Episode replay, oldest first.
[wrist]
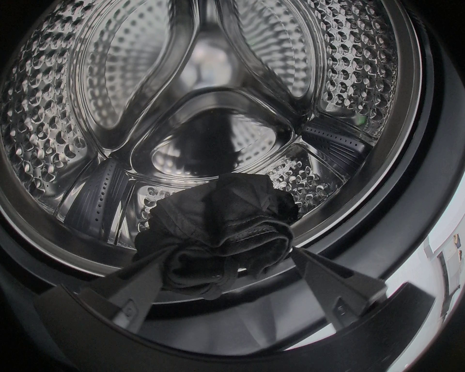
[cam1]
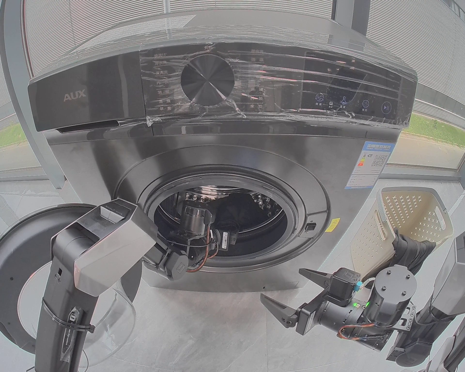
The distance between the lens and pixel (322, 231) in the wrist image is 4.0 in.
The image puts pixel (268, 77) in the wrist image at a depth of 7.0 in.
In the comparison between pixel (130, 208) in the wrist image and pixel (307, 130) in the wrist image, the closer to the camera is pixel (130, 208) in the wrist image.
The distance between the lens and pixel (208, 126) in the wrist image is 8.8 in.
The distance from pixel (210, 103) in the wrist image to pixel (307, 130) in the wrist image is 8.0 in.
